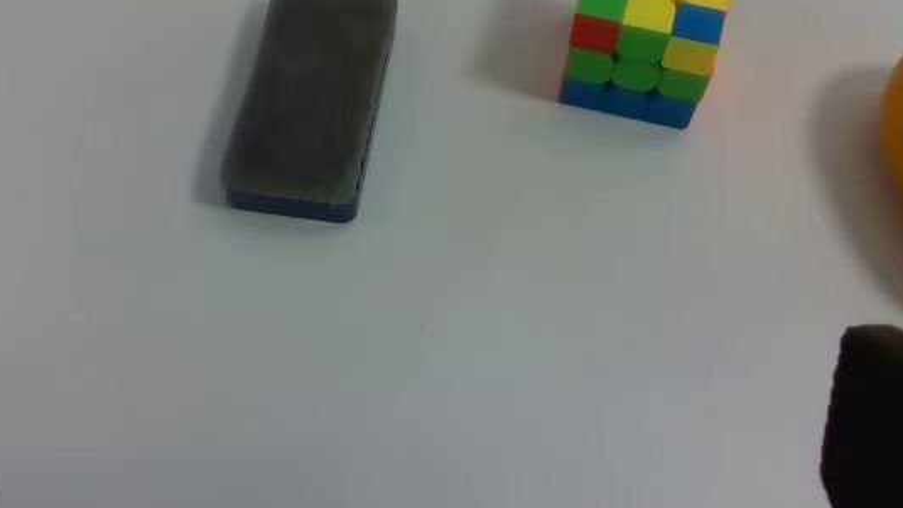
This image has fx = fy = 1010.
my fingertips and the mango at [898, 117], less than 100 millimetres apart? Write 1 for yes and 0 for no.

0

